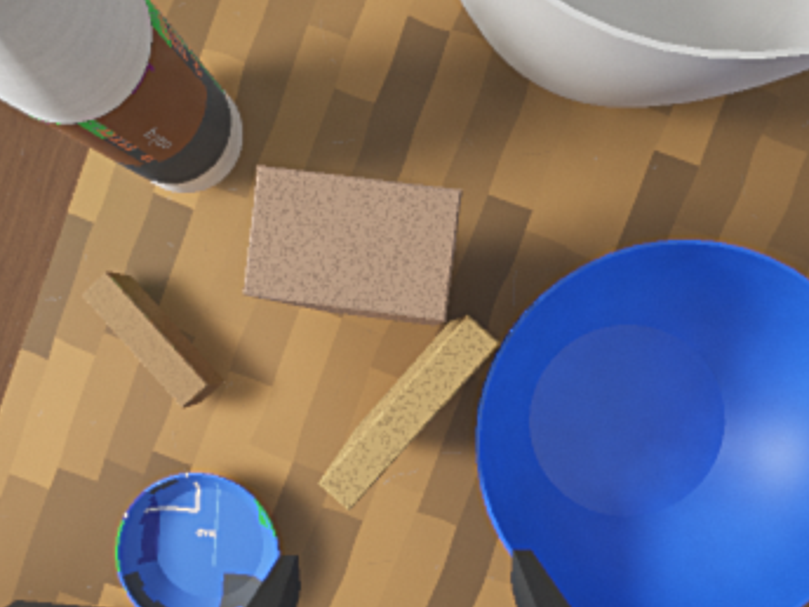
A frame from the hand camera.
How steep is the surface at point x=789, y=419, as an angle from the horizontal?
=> 51°
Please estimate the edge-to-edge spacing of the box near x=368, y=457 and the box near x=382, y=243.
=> 0.5 centimeters
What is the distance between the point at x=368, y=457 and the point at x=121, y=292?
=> 15.9 centimeters
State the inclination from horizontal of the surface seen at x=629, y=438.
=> 0°
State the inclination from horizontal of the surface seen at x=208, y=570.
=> 0°
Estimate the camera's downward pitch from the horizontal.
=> 86°
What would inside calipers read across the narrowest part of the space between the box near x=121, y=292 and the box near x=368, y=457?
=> 7.3 centimeters
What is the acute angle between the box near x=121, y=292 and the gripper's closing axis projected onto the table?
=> 49°
